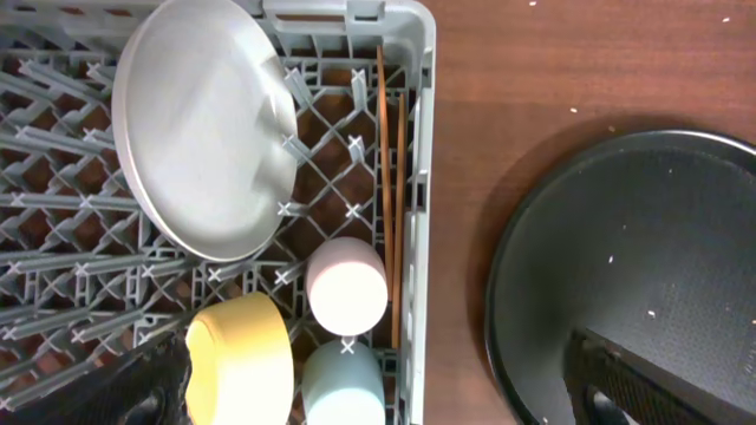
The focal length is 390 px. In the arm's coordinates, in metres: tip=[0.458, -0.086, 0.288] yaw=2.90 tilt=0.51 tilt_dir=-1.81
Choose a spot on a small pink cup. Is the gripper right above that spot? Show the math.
Small pink cup: at (346, 283)
Where the gripper would land: (376, 273)
Gap right in the picture ~ -0.022 m
Gap up in the picture ~ -0.008 m
Picture right, in the arm's axes = (cos(yaw), sin(yaw)) = (cos(2.90), sin(2.90)) = (-0.971, 0.239)
Picture up, in the arm's axes = (-sin(yaw), cos(yaw)) = (-0.239, -0.971)
Move = gap right * picture right + gap up * picture up = -0.022 * (-0.971, 0.239) + (-0.008) * (-0.239, -0.971) = (0.023, 0.003) m
Target = tip + move = (0.458, -0.086) + (0.023, 0.003) = (0.481, -0.083) m
Length of the move = sqrt(0.023**2 + 0.003**2) = 0.023 m
Lined up (within 0.02 m)? 0.023 >= 0.02, so no
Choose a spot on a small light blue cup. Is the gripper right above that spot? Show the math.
Small light blue cup: at (344, 384)
Where the gripper would land: (376, 273)
Gap right in the picture ~ -0.023 m
Gap up in the picture ~ -0.085 m
Picture right, in the arm's axes = (cos(yaw), sin(yaw)) = (cos(2.90), sin(2.90)) = (-0.971, 0.239)
Picture up, in the arm's axes = (-sin(yaw), cos(yaw)) = (-0.239, -0.971)
Move = gap right * picture right + gap up * picture up = -0.023 * (-0.971, 0.239) + (-0.085) * (-0.239, -0.971) = (0.043, 0.077) m
Target = tip + move = (0.458, -0.086) + (0.043, 0.077) = (0.501, -0.009) m
Length of the move = sqrt(0.043**2 + 0.077**2) = 0.088 m
Lined up (within 0.02 m)? 0.088 >= 0.02, so no
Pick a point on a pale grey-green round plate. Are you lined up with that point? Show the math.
Pale grey-green round plate: at (202, 130)
Where the gripper would land: (376, 273)
Gap right in the picture ~ -0.127 m
Gap up in the picture ~ 0.102 m
Picture right, in the arm's axes = (cos(yaw), sin(yaw)) = (cos(2.90), sin(2.90)) = (-0.971, 0.239)
Picture up, in the arm's axes = (-sin(yaw), cos(yaw)) = (-0.239, -0.971)
Move = gap right * picture right + gap up * picture up = -0.127 * (-0.971, 0.239) + 0.102 * (-0.239, -0.971) = (0.099, -0.129) m
Target = tip + move = (0.458, -0.086) + (0.099, -0.129) = (0.557, -0.215) m
Length of the move = sqrt(0.099**2 + (-0.129)**2) = 0.163 m
Lined up (within 0.02 m)? 0.163 >= 0.02, so no
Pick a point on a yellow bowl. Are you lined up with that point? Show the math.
Yellow bowl: at (242, 366)
Where the gripper would land: (376, 273)
Gap right in the picture ~ -0.094 m
Gap up in the picture ~ -0.066 m
Picture right, in the arm's axes = (cos(yaw), sin(yaw)) = (cos(2.90), sin(2.90)) = (-0.971, 0.239)
Picture up, in the arm's axes = (-sin(yaw), cos(yaw)) = (-0.239, -0.971)
Move = gap right * picture right + gap up * picture up = -0.094 * (-0.971, 0.239) + (-0.066) * (-0.239, -0.971) = (0.107, 0.042) m
Target = tip + move = (0.458, -0.086) + (0.107, 0.042) = (0.565, -0.044) m
Length of the move = sqrt(0.107**2 + 0.042**2) = 0.115 m
Lined up (within 0.02 m)? 0.115 >= 0.02, so no
